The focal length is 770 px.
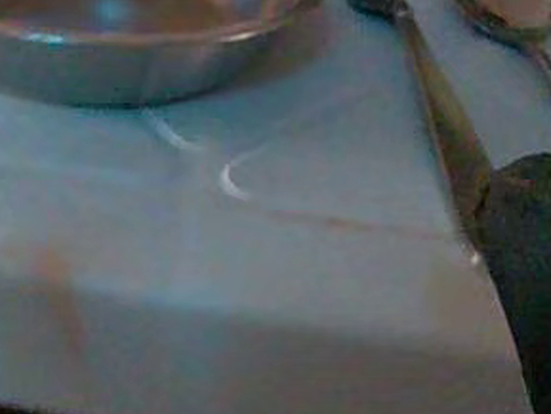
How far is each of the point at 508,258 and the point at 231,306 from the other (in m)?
0.055

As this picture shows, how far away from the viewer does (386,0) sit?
261 millimetres

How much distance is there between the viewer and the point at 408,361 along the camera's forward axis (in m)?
0.136

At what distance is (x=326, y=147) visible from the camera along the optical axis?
0.187 meters

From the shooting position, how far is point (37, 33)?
0.531 ft

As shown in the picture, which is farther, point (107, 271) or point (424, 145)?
point (424, 145)

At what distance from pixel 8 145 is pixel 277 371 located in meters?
0.080

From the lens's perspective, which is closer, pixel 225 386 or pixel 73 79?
pixel 225 386

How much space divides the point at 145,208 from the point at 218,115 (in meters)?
0.044

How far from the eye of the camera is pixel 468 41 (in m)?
0.253

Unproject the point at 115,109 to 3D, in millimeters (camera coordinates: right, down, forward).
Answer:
(-40, -24, 186)

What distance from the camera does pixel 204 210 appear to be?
0.160 meters

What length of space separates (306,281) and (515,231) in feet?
0.184

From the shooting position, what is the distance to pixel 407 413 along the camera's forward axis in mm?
138

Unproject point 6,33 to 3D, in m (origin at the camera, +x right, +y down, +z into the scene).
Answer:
(-0.060, -0.038, 0.162)

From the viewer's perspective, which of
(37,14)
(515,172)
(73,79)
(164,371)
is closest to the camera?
(515,172)

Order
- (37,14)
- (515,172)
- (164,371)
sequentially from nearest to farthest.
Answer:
(515,172) → (164,371) → (37,14)

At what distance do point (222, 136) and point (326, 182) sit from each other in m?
0.028

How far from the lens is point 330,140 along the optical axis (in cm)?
19.0

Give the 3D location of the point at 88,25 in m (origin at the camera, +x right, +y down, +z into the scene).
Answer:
(-0.056, -0.054, 0.223)

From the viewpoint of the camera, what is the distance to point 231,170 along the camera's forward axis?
17.3cm

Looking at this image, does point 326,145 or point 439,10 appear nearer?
point 326,145
